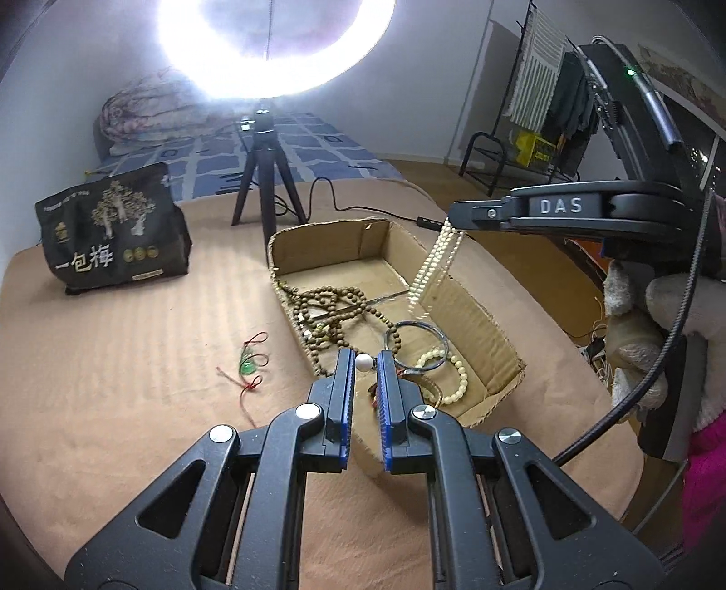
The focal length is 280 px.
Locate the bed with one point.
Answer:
[113,363]

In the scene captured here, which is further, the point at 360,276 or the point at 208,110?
the point at 208,110

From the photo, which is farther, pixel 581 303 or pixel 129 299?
pixel 581 303

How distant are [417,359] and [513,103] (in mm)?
1888

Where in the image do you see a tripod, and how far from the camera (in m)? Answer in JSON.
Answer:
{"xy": [266, 181], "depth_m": 0.312}

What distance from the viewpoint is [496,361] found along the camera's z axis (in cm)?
25.0

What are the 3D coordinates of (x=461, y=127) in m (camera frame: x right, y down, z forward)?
(0.753, -1.221, 1.814)

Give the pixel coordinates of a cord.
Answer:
(249, 363)

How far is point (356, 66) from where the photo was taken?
1.237 meters

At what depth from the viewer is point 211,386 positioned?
8.60 inches

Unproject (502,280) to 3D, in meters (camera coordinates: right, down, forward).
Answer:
(0.231, -0.009, 0.424)

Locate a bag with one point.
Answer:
(113,240)

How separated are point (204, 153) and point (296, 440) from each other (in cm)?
87.4

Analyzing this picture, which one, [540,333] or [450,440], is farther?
[540,333]

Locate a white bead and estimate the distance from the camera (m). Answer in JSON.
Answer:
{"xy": [364, 361], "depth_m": 0.124}

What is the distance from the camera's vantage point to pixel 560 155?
1774mm

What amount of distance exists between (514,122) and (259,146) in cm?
187.9

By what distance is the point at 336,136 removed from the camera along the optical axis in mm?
941

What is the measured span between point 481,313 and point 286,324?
20.3 centimetres

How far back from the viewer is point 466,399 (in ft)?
0.814

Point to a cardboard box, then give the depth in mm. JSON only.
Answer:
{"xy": [480, 327], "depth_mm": 265}

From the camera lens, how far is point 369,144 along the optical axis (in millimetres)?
1677

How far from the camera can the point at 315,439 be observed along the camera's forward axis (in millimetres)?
72
